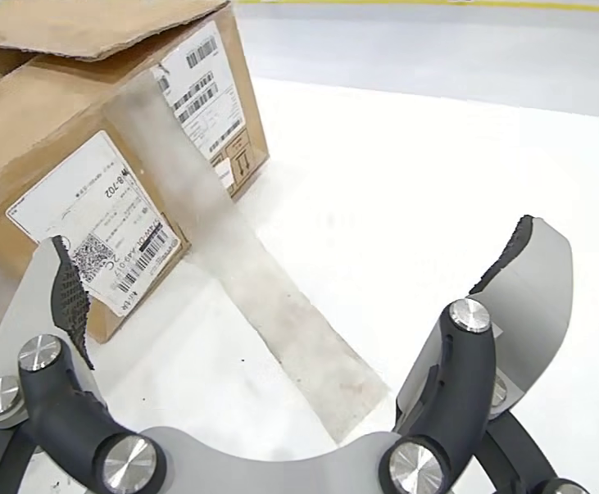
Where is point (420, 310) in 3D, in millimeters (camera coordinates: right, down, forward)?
(84, 47, 296)

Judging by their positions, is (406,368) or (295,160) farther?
(295,160)

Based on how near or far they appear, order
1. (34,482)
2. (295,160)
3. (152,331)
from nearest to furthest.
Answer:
(34,482), (152,331), (295,160)

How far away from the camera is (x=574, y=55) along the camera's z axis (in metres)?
1.772

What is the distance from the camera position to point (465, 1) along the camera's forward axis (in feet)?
7.679

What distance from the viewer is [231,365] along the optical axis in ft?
0.950

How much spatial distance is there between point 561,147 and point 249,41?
2415 mm

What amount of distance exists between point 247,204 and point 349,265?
0.416ft

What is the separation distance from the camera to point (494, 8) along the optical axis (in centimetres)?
221.3

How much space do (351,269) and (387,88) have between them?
5.558 ft

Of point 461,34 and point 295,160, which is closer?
point 295,160

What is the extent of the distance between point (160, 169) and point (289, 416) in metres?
0.197

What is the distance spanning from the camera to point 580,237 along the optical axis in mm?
315

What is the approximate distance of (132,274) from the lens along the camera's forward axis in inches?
12.39

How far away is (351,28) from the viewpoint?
2.297 meters

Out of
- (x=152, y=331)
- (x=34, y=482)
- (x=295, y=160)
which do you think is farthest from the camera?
(x=295, y=160)

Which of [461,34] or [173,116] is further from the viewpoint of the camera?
[461,34]

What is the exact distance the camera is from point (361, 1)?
101.41 inches

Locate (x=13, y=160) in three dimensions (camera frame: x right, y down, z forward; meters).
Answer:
(-0.162, -0.047, 0.211)

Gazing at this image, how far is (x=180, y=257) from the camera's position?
35.5cm

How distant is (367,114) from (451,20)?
2.202 m

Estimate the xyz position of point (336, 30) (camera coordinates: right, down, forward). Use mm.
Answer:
(199, -1315, 2302)

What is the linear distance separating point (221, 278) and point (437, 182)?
8.71 inches
